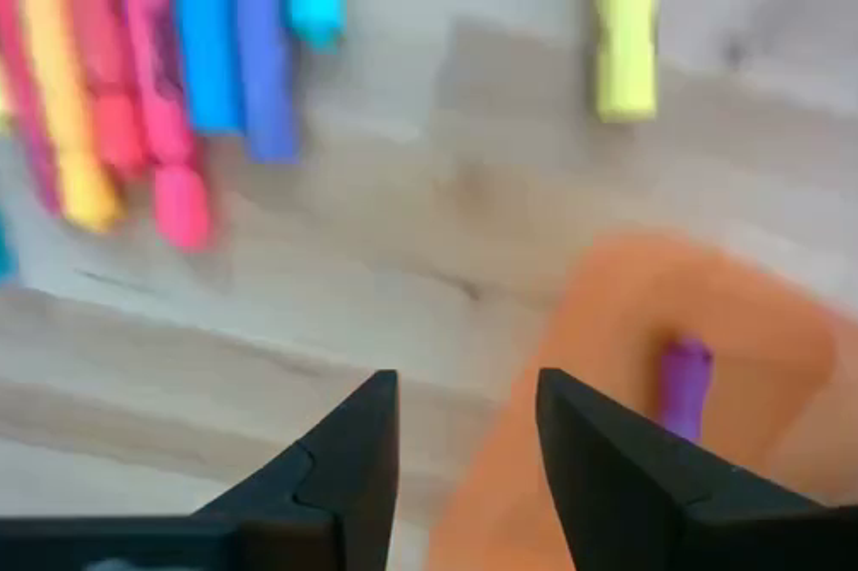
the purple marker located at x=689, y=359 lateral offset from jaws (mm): right by 89
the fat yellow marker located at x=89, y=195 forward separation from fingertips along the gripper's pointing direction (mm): 99
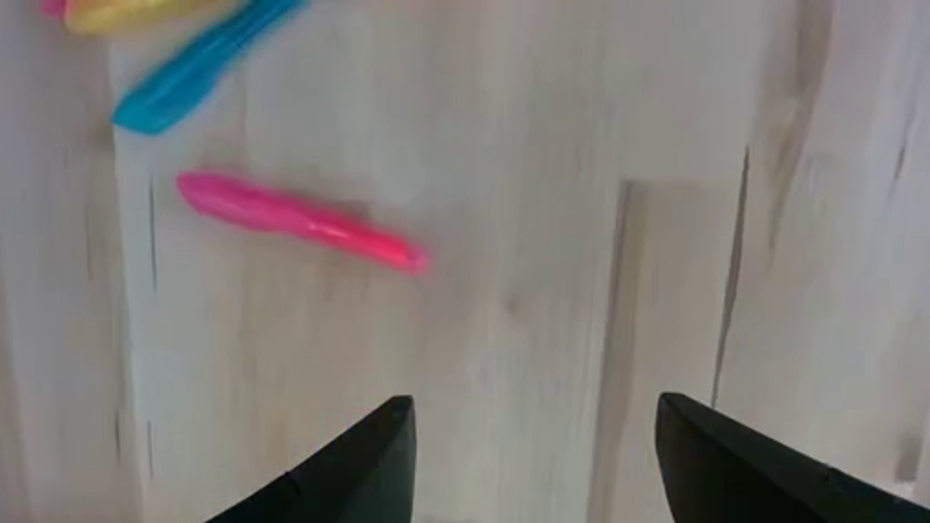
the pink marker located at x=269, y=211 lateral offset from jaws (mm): left by 88
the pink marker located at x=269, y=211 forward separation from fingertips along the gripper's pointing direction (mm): 111
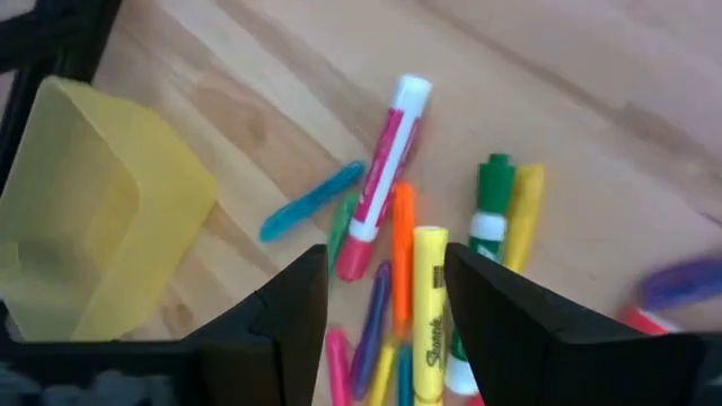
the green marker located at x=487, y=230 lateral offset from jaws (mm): right by 53
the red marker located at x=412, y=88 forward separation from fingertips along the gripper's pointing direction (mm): 106
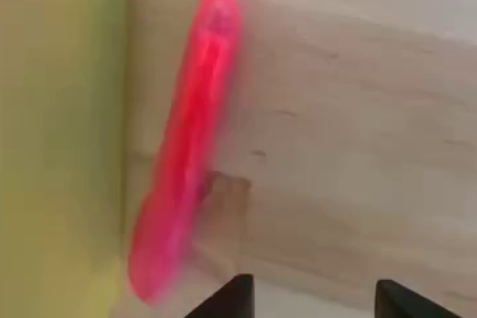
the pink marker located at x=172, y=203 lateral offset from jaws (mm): left by 40
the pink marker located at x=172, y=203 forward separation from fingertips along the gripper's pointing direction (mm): 18
